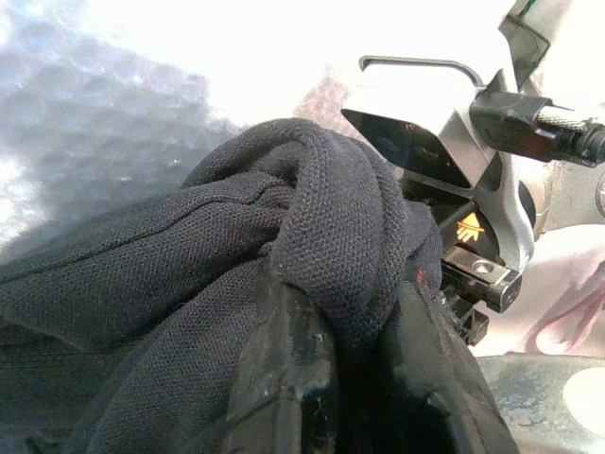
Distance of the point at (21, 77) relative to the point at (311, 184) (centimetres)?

6.9cm

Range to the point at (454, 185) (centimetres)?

12.9cm

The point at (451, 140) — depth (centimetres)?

10.0cm

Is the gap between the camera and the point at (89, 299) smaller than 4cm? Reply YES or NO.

NO

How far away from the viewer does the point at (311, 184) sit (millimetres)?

69mm

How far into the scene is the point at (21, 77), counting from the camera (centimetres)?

8.3cm

